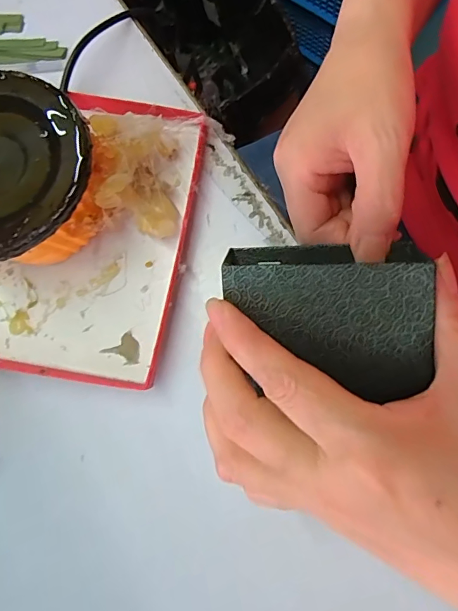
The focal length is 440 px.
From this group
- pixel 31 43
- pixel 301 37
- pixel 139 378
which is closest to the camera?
pixel 139 378

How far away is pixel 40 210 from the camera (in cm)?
24.1

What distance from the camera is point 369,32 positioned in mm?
193

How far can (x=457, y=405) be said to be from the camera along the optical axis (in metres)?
0.182

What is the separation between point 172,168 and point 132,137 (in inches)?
2.00

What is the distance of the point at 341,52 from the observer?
0.650 ft

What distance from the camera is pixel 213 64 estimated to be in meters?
0.948

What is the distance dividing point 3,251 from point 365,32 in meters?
0.223

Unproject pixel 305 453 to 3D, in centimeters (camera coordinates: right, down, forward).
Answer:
(3.0, 5.3, 18.3)

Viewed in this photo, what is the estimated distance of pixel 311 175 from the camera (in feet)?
0.670

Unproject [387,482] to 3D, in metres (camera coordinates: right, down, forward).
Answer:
(0.058, 0.061, 0.175)

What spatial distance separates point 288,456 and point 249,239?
0.533ft

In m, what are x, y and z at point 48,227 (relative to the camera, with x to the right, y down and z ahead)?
(-0.099, -0.046, 0.241)

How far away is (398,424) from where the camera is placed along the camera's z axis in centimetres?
17.7

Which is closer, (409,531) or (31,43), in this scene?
(409,531)

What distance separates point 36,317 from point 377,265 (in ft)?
0.761

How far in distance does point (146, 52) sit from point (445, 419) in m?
0.328

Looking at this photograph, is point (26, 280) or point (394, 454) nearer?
point (394, 454)

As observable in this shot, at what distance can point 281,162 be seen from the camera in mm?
210

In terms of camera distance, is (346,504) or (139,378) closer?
(346,504)

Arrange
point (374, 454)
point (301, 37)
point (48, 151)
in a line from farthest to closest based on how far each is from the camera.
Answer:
point (301, 37)
point (48, 151)
point (374, 454)

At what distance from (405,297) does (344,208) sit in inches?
2.78

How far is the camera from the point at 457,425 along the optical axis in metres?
0.181
